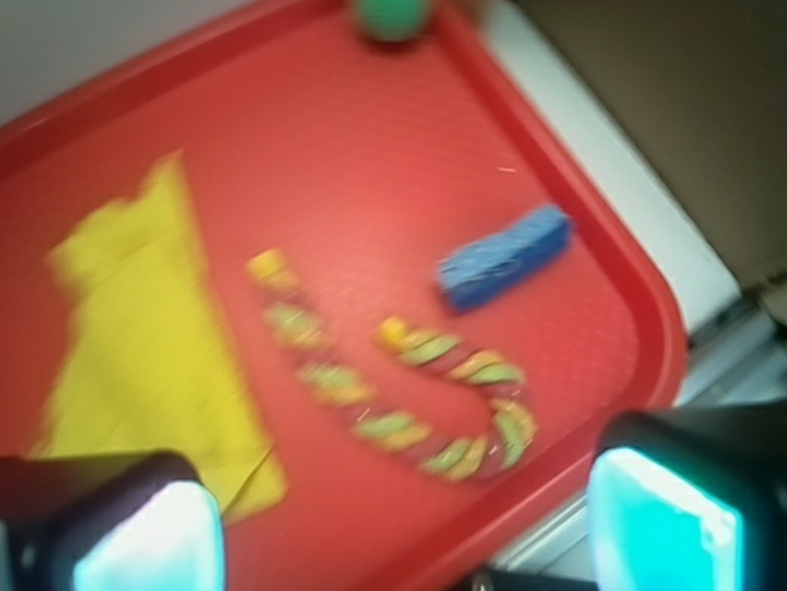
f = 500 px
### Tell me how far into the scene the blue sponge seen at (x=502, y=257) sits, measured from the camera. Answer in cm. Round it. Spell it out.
twenty-four centimetres

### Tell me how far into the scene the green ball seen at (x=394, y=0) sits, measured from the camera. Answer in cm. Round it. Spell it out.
twenty-eight centimetres

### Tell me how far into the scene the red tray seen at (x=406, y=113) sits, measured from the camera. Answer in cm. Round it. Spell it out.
twenty-nine centimetres

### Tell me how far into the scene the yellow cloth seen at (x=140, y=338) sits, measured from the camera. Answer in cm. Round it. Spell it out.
twenty-three centimetres

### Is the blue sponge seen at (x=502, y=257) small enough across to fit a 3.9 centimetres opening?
yep

